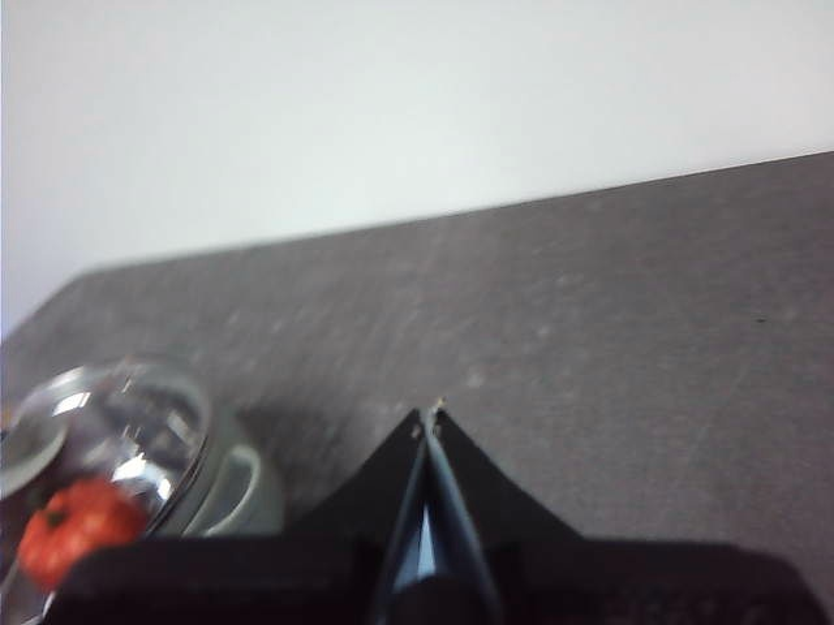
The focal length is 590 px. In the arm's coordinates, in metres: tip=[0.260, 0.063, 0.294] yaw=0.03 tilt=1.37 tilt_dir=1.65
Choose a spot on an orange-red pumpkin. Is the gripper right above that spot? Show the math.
Orange-red pumpkin: at (77, 527)
Going straight down, the gripper lands: below the image
Error right in the image ~ -0.282 m
Error up in the image ~ 0.152 m
Image right, in the arm's axes = (cos(yaw), sin(yaw)) = (cos(0.03), sin(0.03)) = (1.000, 0.030)
Image up, in the arm's axes = (-sin(yaw), cos(yaw)) = (-0.030, 1.000)
Move = error right * image right + error up * image up = -0.282 * (1.000, 0.030) + 0.152 * (-0.030, 1.000) = (-0.287, 0.144) m
New position = tip + move = (0.260, 0.063) + (-0.287, 0.144) = (-0.027, 0.207) m
Length of the move = sqrt((-0.287)**2 + 0.144**2) = 0.321 m
Lined up (within 0.02 m)? 0.321 >= 0.02, so no
